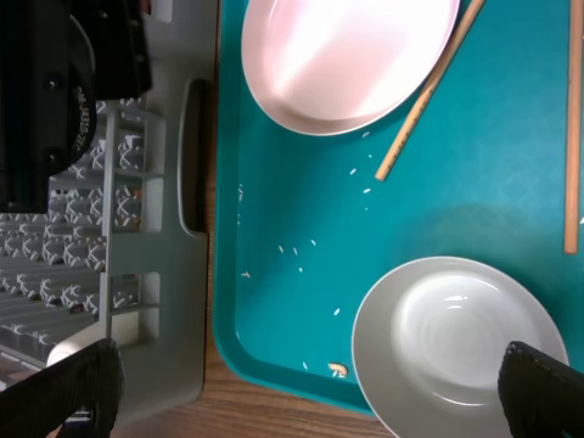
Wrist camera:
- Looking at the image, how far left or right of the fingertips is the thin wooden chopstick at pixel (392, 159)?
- Right 0.060 m
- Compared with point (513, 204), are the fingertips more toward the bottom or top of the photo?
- Bottom
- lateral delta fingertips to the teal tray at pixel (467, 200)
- Right 0.106 m
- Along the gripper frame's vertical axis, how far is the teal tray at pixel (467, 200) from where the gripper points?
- Down 0.029 m
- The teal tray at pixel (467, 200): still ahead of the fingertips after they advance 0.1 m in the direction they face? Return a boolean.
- True
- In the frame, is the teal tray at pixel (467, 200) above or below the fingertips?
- Above
